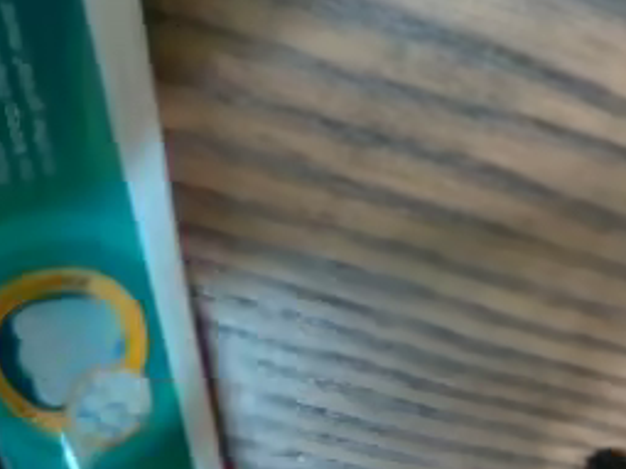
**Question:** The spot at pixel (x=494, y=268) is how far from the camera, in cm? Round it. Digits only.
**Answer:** 9

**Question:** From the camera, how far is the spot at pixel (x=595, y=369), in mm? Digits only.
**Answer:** 102

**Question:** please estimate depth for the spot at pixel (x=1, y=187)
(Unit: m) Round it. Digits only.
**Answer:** 0.07

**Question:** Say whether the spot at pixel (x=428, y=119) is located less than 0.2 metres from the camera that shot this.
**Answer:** yes

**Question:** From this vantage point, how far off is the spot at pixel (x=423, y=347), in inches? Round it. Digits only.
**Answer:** 4

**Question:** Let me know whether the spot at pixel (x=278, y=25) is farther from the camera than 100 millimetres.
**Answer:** no

